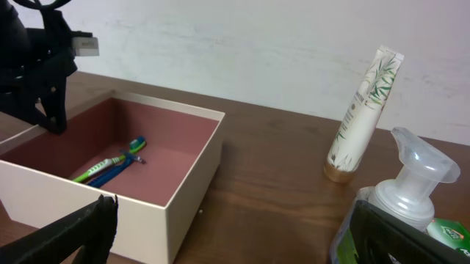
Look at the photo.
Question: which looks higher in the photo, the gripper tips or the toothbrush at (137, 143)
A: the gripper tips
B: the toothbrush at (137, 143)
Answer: B

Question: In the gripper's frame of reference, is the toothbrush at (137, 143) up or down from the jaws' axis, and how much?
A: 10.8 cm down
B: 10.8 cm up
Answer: A

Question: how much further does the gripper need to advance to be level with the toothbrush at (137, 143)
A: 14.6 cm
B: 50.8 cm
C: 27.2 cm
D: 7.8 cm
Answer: C

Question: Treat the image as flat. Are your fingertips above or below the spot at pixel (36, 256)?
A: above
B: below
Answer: A

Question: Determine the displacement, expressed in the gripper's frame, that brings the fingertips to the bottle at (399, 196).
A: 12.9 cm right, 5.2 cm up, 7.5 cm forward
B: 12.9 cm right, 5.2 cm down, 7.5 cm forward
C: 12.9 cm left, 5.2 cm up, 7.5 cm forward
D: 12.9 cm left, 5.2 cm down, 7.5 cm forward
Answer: B

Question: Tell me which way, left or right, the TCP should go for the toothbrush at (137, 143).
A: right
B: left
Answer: B

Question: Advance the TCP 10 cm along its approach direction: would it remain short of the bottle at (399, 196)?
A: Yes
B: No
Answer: B

